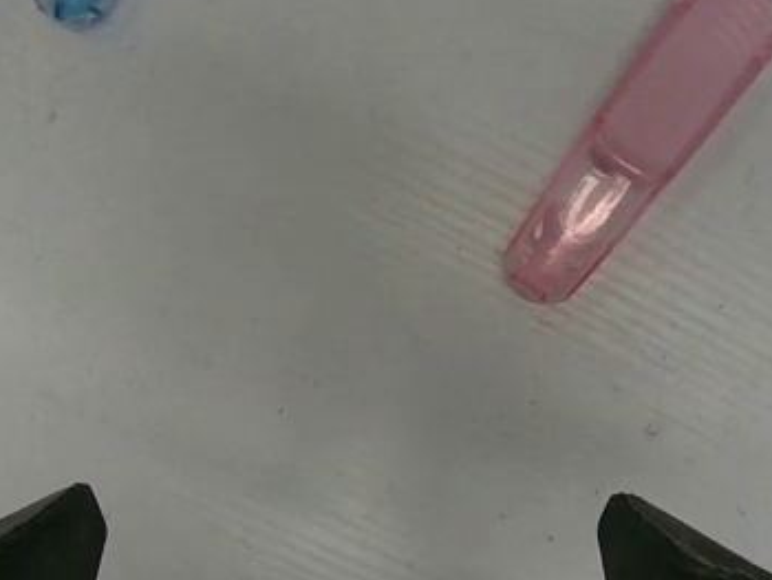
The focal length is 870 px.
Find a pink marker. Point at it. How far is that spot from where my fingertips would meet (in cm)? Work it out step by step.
Where the fingertips would meet: pixel (347, 514), depth ≈ 14.9 cm
Pink marker: pixel (720, 31), depth ≈ 20.3 cm
Forward = object depth − fingertip depth = 20.3 − 14.9 = 5.4 cm
Right of the fingertips ≈ 8.6 cm
Down from the fingertips ≈ -10.8 cm
Total distance = √(forward² + right² + down²) = √(5.4² + 8.6² + (-10.8)²) = 14.8 cm
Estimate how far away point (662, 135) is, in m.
0.206
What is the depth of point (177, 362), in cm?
23.7
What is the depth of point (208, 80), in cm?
22.6
